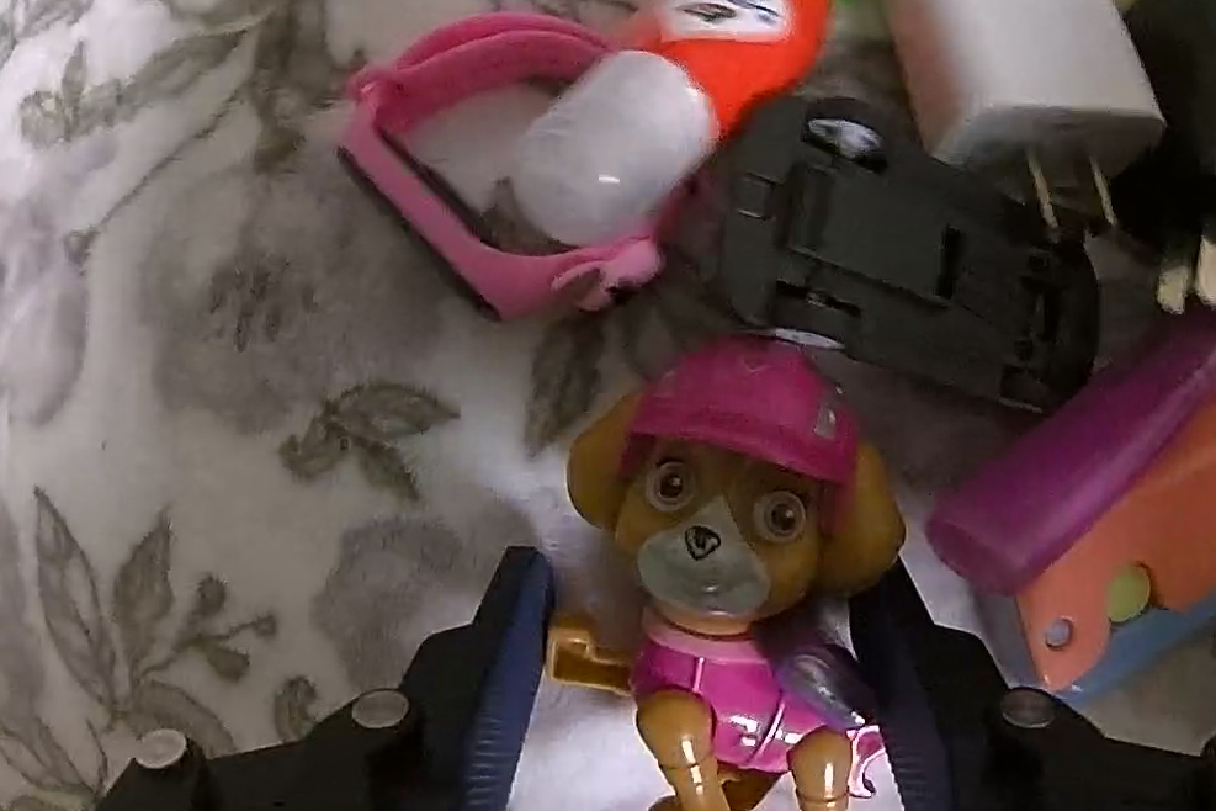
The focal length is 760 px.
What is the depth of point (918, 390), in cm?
10.9
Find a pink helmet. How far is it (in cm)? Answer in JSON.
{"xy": [748, 396], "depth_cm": 9.4}
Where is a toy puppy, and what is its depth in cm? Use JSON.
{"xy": [742, 491], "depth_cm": 9.5}
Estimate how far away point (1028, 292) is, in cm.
10.0
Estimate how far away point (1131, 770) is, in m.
0.066
